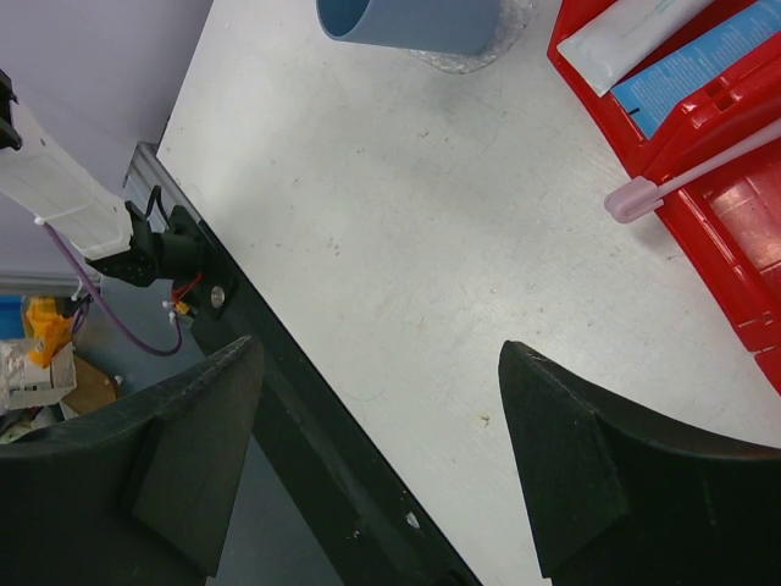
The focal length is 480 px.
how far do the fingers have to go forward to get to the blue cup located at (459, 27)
Approx. 32.2 centimeters

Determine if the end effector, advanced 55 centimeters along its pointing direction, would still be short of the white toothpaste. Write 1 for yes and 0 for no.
0

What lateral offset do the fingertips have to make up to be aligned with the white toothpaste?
14.4 centimeters right

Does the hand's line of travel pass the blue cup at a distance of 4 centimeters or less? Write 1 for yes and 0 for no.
0

